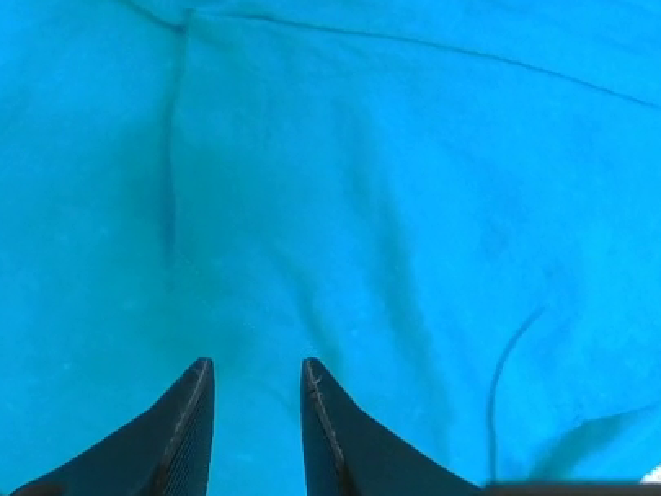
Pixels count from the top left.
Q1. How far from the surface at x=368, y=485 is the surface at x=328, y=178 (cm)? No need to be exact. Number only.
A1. 12

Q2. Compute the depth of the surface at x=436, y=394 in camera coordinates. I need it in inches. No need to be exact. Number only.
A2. 9

